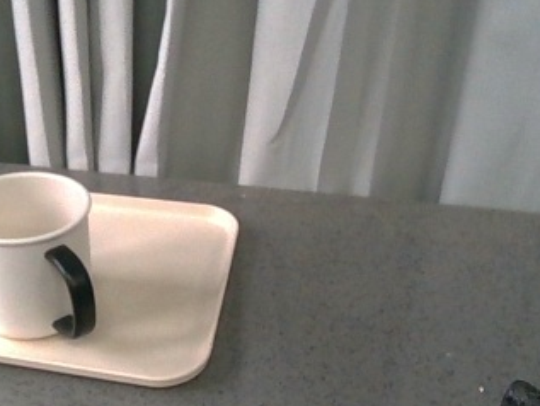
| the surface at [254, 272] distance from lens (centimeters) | 54.9 |
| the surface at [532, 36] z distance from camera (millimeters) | 574 |
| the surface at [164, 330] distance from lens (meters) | 0.471 |
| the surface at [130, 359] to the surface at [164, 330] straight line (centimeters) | 3.7 |
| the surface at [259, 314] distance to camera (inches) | 19.7 |
